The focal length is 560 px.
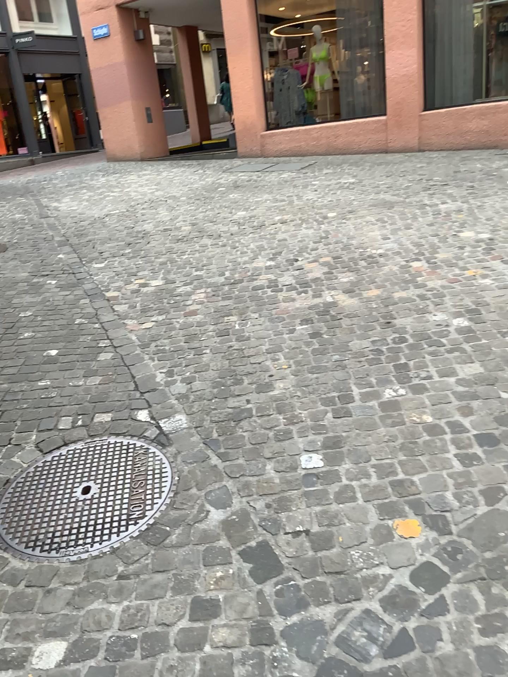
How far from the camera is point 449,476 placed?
2.07m

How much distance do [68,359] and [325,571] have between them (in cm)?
211

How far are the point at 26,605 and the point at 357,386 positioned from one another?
165 centimetres

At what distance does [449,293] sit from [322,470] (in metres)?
1.85

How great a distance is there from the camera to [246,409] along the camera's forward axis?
8.67 feet

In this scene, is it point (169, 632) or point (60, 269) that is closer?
point (169, 632)

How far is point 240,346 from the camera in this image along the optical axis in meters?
3.25

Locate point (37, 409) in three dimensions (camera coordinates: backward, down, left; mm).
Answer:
(-2840, 399, 1092)

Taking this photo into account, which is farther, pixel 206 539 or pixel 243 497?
pixel 243 497

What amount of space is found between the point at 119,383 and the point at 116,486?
867 mm

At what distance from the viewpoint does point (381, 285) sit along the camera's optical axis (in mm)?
3830

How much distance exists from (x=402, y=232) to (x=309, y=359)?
2.31m

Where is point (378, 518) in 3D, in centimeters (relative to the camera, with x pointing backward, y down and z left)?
(-194, 65, -43)

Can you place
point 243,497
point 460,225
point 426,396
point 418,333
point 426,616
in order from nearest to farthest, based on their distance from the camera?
point 426,616, point 243,497, point 426,396, point 418,333, point 460,225

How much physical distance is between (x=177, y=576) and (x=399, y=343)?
176cm

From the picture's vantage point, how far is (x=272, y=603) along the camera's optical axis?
1695 millimetres

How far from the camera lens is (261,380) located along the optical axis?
2.86 m

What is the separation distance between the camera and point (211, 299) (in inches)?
157

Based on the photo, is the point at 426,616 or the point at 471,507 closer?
the point at 426,616

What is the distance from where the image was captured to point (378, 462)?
7.21ft

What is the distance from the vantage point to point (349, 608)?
5.41 feet

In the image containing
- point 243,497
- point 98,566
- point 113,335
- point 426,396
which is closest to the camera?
point 98,566

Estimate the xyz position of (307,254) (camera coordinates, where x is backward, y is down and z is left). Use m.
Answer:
(-4.62, -0.64, -0.45)
